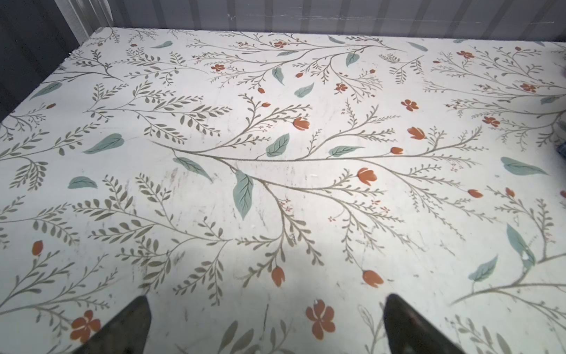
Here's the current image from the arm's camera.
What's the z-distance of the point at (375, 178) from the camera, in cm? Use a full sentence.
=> The camera is separated from the point at (375, 178) by 19.1 centimetres.
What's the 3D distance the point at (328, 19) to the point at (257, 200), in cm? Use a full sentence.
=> distance from the point at (328, 19) to the point at (257, 200) is roughly 32.1 centimetres
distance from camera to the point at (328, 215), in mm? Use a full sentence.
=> The estimated depth of the point at (328, 215) from the camera is 169 millimetres.
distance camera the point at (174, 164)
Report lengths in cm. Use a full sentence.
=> The point at (174, 164) has a depth from the camera of 18.5 centimetres.
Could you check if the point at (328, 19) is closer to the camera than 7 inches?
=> No.
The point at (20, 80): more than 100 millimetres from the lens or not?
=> Yes.
